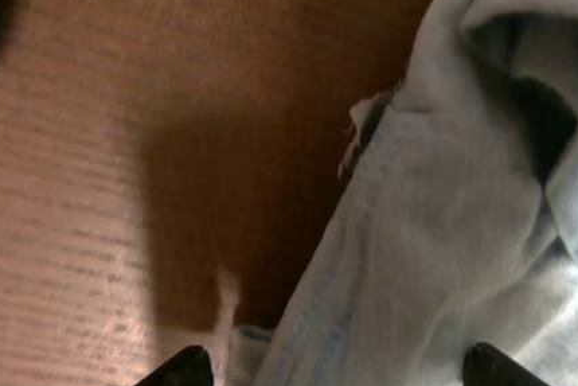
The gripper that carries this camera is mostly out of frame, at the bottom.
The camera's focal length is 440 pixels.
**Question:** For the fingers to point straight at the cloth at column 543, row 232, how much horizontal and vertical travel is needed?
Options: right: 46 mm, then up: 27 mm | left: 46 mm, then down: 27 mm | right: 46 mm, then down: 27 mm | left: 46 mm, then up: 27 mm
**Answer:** right: 46 mm, then up: 27 mm

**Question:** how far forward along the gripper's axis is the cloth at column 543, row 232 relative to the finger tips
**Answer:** 13 mm

